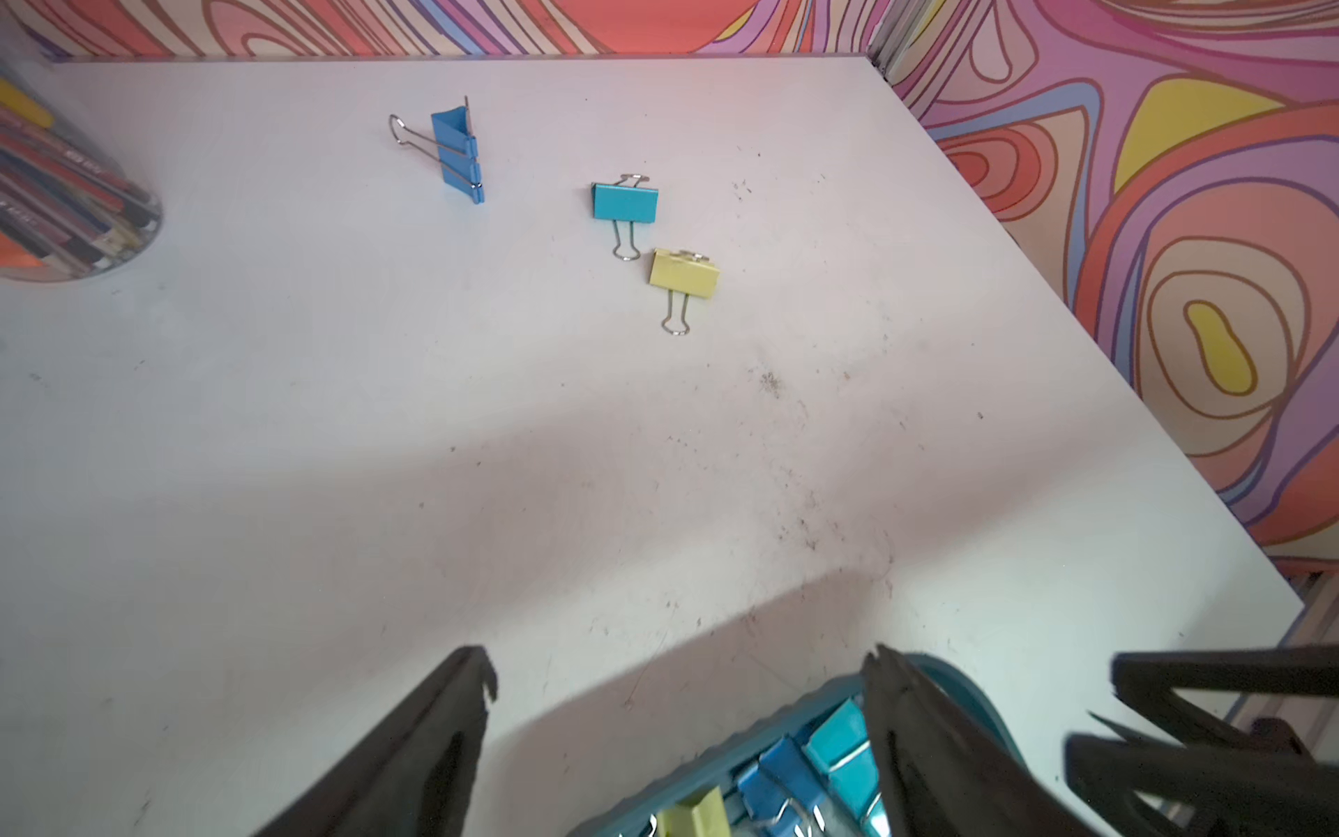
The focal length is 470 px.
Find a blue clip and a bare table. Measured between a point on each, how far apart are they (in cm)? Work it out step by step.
Blue clip: at (455, 148), depth: about 32.6 cm
Bare table: at (362, 435), depth: about 26.8 cm
Gap across the image: about 18.6 cm
Depth gap = 32.6 - 26.8 = 5.8 cm
Total distance = sqrt(gap across the image^2 + depth gap^2) = sqrt(18.6^2 + 5.8^2) = 19.5 cm
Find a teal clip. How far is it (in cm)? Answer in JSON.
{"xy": [624, 201], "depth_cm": 37.3}
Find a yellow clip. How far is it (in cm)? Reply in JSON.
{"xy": [684, 274], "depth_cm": 35.6}
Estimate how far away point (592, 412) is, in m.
0.31
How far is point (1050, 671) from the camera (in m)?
0.32
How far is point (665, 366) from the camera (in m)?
0.34
